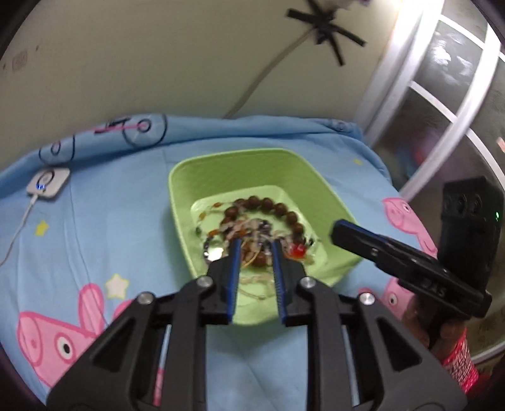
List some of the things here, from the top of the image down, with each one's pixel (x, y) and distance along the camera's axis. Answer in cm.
1. green plastic basket: [195, 184]; 21.5 cm
2. red bead: [298, 251]; 19.3 cm

